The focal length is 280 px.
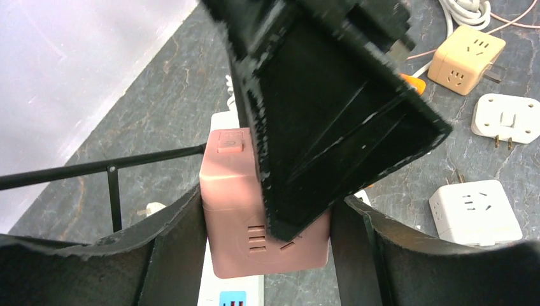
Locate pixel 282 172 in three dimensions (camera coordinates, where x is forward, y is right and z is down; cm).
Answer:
(9.6, 0.3, 0.6)

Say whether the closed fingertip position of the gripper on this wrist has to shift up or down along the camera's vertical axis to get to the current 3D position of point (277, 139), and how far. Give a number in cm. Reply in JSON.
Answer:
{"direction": "up", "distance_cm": 2.3}

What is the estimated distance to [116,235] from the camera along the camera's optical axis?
0.261 feet

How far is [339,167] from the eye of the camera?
0.314ft

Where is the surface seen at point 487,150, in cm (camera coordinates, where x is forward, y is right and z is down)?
(33.3, 25.9, -0.5)

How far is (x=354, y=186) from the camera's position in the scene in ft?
0.330

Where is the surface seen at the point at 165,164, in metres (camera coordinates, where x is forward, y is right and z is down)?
(0.457, -0.180, 0.017)

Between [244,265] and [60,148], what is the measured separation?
565 mm

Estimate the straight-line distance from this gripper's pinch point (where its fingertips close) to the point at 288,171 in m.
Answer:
0.055

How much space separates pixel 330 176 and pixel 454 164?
0.312 m

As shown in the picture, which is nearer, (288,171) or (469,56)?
(288,171)

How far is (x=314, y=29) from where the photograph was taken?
0.226 feet

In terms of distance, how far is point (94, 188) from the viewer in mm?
478

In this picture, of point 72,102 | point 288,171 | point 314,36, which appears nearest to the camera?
point 314,36

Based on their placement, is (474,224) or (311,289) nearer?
(474,224)

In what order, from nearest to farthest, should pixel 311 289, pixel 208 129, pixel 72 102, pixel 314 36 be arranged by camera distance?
pixel 314 36 → pixel 311 289 → pixel 208 129 → pixel 72 102

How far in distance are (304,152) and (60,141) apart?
1.977 ft

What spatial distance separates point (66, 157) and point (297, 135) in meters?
0.604

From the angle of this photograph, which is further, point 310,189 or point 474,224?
point 474,224

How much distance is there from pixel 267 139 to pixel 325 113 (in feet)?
0.064

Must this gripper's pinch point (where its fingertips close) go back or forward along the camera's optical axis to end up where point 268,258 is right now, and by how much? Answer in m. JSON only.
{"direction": "back", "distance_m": 0.018}

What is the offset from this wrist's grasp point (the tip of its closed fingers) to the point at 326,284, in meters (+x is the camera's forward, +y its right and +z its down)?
(0.172, 0.063, 0.133)

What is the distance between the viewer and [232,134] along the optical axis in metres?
0.150

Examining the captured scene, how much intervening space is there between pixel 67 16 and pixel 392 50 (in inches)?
22.26

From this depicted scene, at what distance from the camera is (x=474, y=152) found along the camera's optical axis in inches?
13.20

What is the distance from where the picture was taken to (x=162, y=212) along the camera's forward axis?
9.9 centimetres

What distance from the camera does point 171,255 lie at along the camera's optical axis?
3.36 inches
